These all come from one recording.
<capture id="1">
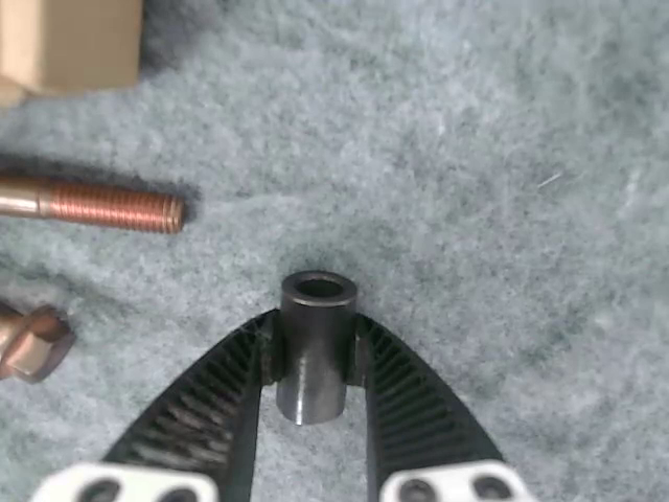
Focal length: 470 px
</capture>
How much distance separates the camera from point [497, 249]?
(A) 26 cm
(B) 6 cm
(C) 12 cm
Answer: C
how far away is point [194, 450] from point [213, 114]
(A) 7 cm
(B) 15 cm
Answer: A
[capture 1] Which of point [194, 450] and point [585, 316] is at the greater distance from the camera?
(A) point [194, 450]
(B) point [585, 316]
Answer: B
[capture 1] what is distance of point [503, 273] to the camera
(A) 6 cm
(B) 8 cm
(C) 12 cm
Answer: C
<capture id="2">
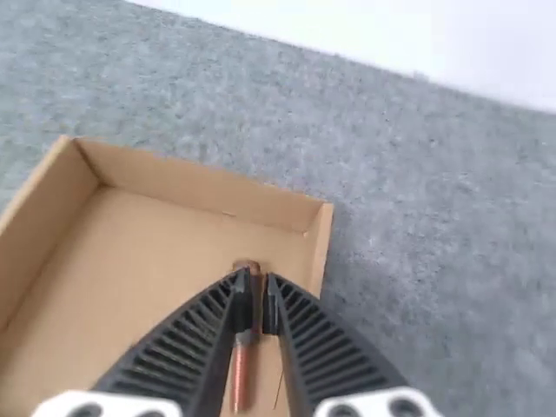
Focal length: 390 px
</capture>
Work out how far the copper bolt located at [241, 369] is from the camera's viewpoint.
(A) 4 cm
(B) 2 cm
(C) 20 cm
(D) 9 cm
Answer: C
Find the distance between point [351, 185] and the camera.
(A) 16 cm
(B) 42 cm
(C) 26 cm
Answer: C
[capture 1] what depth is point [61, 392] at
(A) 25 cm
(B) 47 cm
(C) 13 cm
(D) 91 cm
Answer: C
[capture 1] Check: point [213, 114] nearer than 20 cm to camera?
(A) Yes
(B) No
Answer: A
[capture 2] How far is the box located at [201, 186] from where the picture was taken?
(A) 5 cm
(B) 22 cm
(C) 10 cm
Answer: B
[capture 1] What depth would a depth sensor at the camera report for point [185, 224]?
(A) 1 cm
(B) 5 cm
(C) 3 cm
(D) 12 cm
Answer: D
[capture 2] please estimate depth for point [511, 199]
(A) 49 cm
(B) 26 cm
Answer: B
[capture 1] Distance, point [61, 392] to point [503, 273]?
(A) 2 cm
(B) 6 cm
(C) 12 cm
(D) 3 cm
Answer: C
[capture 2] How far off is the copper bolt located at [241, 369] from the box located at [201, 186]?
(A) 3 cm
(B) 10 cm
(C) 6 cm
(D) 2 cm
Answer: B
